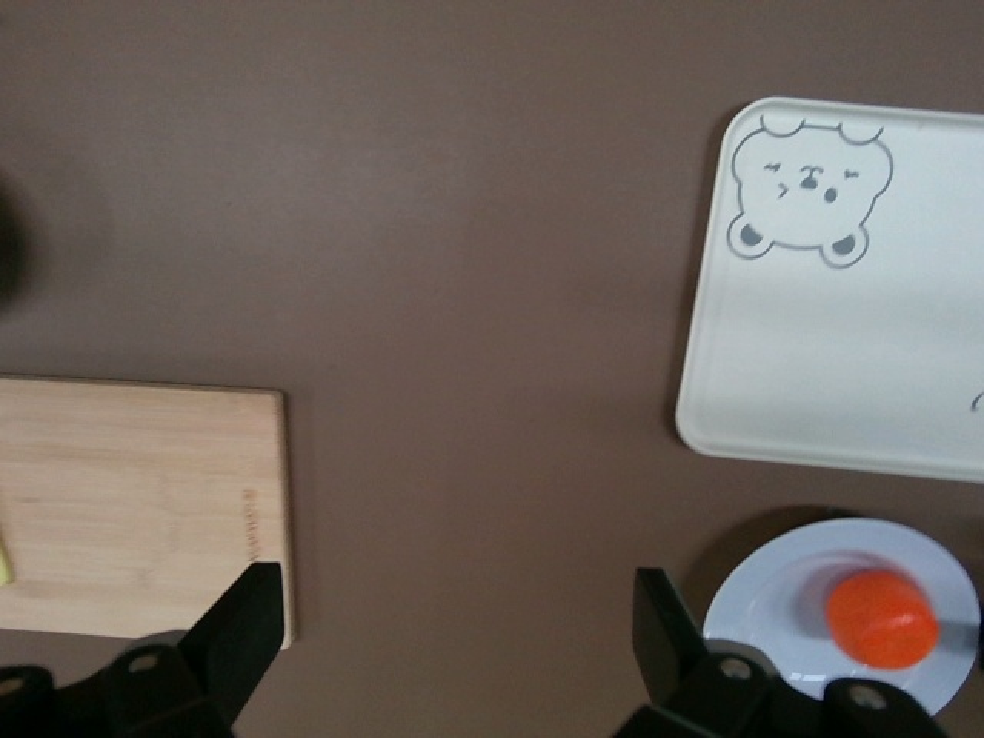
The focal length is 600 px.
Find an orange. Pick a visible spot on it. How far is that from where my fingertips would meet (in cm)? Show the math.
Where the fingertips would meet: pixel (459, 600), depth ≈ 16.4 cm
Orange: pixel (883, 623), depth ≈ 44.7 cm
Ahead = object depth − fingertip depth = 44.7 − 16.4 = 28.3 cm
Right of the fingertips ≈ 30.3 cm
Down from the fingertips ≈ 12.6 cm
Distance = √(ahead² + right² + down²) = √(28.3² + 30.3² + 12.6²) = 43.3 cm
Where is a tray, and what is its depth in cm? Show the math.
Location: (835, 349)
Opposite edges: (828, 465), (860, 106)
Size in the image = √((860 − 828)² + (465 − 106)²) = 360 px
Physical size ≈ 27.2 cm
Distance = focal length × physical size / size in the image = 600 × 27.2 / 360 = 45.3 cm
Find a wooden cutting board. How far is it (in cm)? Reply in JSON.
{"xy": [145, 492], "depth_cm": 50.2}
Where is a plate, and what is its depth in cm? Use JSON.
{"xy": [766, 608], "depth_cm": 50.4}
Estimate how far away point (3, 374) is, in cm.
49.4
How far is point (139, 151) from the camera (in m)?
0.450
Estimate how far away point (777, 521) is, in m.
0.502
